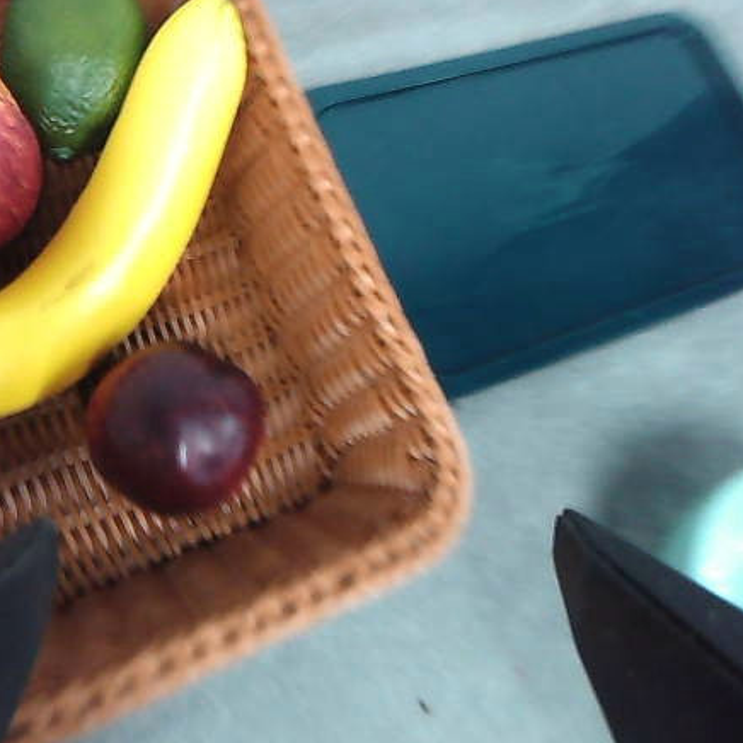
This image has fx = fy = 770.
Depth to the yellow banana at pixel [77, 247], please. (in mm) 280 mm
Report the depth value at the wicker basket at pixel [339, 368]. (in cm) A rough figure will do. 30 cm
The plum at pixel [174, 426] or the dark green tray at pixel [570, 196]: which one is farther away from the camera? The dark green tray
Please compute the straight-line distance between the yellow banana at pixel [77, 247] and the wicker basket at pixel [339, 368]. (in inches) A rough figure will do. 4 in
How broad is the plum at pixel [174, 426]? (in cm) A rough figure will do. 6 cm
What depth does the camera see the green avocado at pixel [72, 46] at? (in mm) 290 mm
